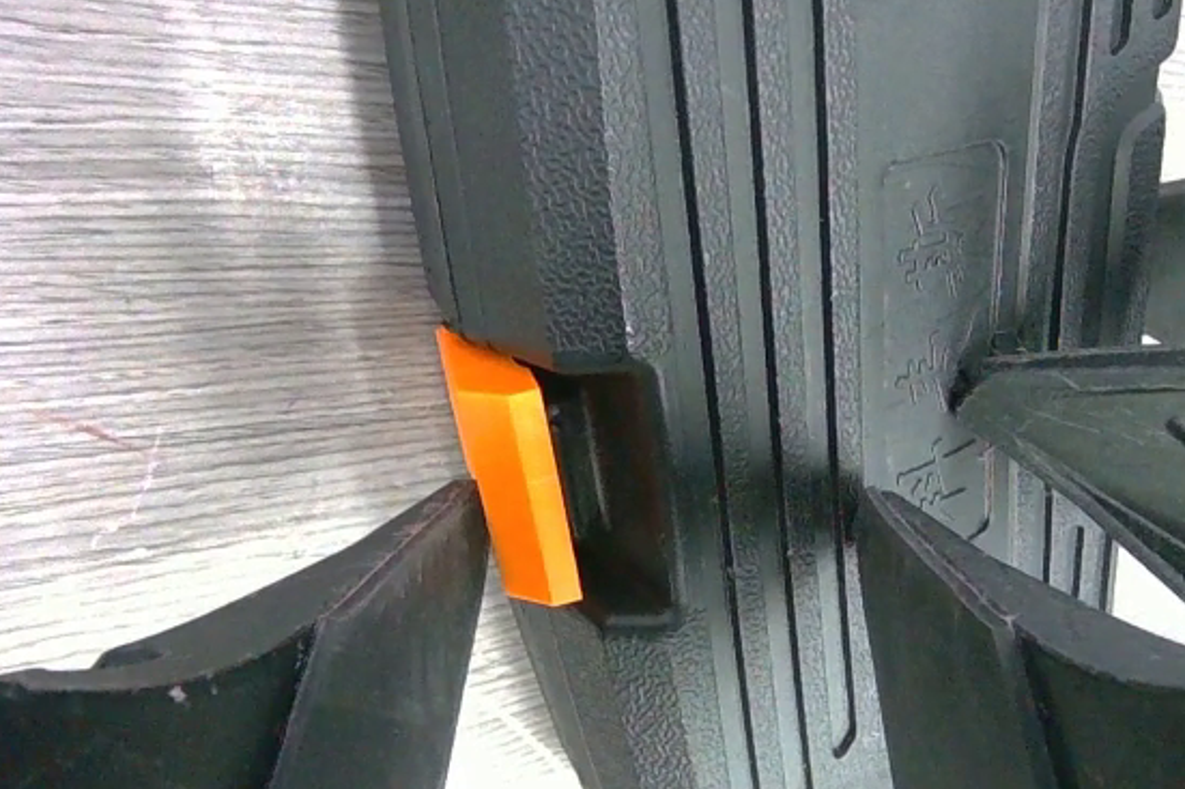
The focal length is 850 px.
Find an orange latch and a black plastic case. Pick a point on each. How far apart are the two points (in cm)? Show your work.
Orange latch: pixel (497, 400), depth ~ 11.9 cm
Black plastic case: pixel (771, 153), depth ~ 12.0 cm
Offset in the image plane ~ 5.2 cm
Depth offset = 12.0 - 11.9 = 0.1 cm
Total distance = sqrt(offset in the image plane**2 + depth offset**2) = sqrt(5.2**2 + 0.1**2) = 5.2 cm
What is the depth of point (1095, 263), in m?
0.167
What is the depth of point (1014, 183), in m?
0.150
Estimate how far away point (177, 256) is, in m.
0.139
